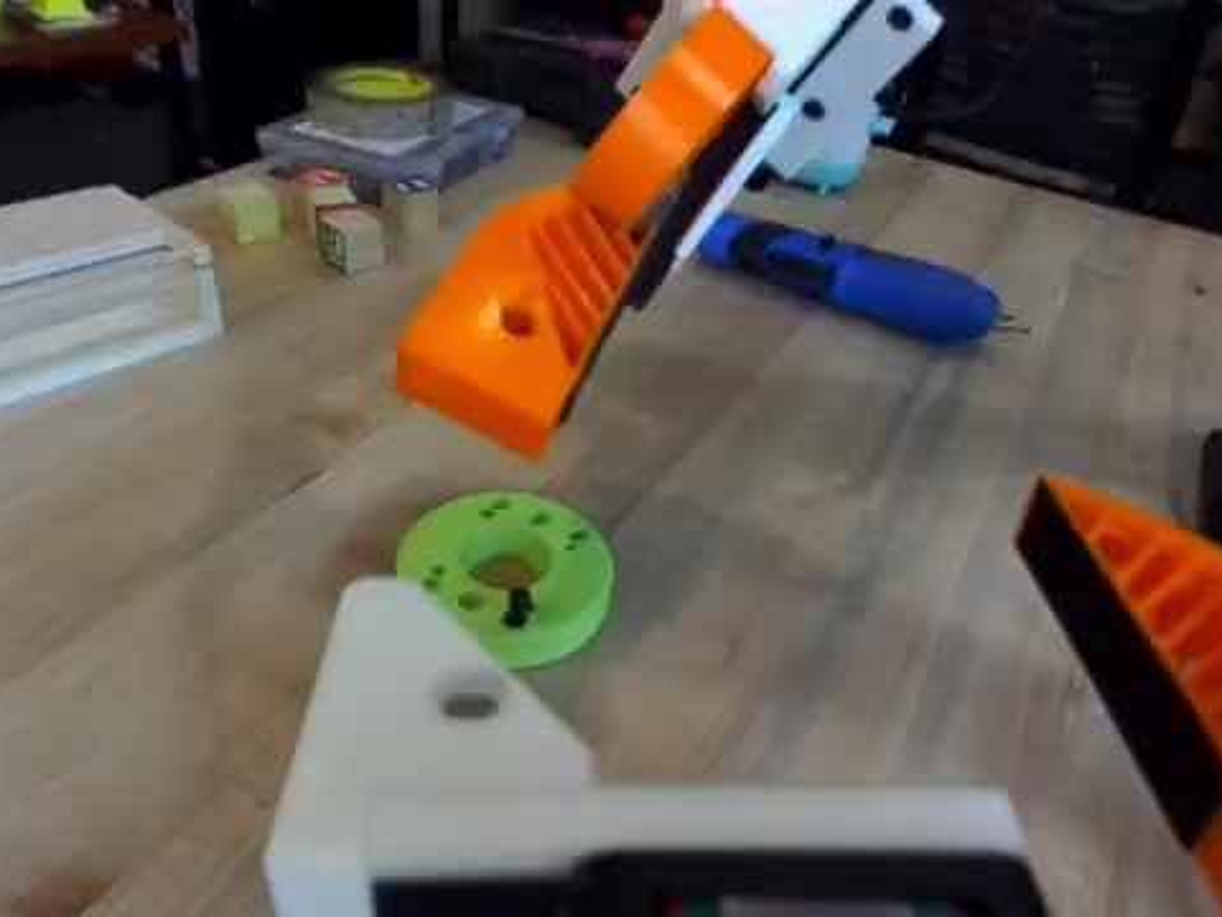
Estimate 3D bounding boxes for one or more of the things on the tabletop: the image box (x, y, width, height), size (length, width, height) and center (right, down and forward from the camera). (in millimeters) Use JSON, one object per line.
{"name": "green plastic disc", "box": [397, 492, 217, 178], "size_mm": [85, 72, 25], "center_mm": [-38, 48, 379]}

